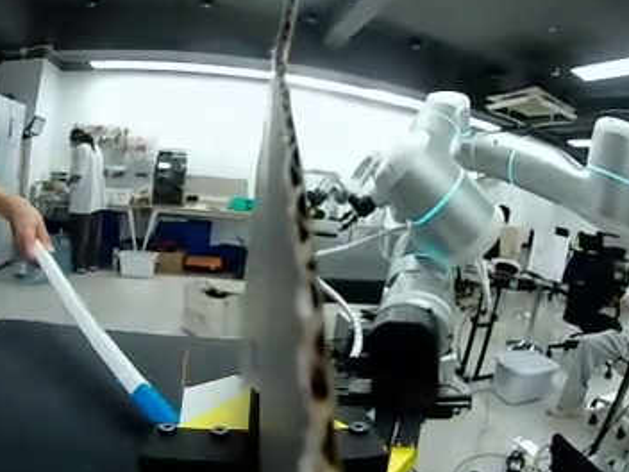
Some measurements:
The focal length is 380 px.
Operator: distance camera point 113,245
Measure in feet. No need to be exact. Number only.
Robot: 13
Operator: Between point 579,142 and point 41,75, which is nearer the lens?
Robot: point 41,75
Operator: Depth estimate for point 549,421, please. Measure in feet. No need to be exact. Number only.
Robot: 6
